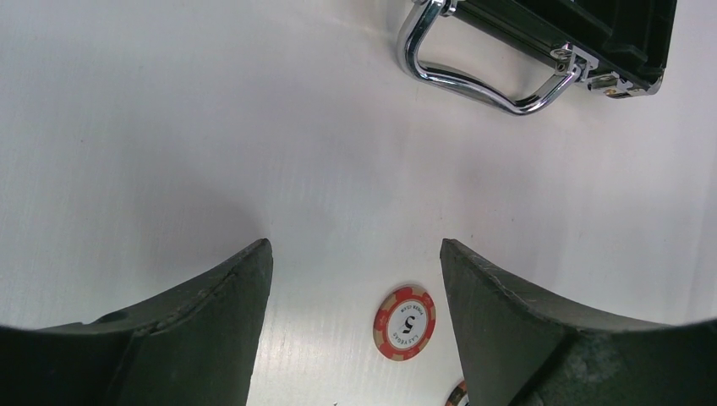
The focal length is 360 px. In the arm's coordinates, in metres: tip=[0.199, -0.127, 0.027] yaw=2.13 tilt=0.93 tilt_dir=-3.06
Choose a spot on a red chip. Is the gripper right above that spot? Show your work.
Red chip: pixel (404, 323)
Going straight down, the gripper lands at: (330, 238)
Offset right in the image ≈ 0.043 m
Offset up in the image ≈ -0.050 m
Image right, in the arm's axes = (cos(yaw), sin(yaw)) = (cos(2.13), sin(2.13)) = (-0.531, 0.848)
Image up, in the arm's axes = (-sin(yaw), cos(yaw)) = (-0.848, -0.531)
Move = offset right × image right + offset up × image up = 0.043 × (-0.531, 0.848) + (-0.050) × (-0.848, -0.531) = (0.020, 0.063) m
Target = tip + move = (0.199, -0.127) + (0.020, 0.063) = (0.219, -0.064) m
Length of the move = √(0.020² + 0.063²) = 0.066 m
Lined up (within 0.02 m)? 0.066 ≥ 0.02, so no
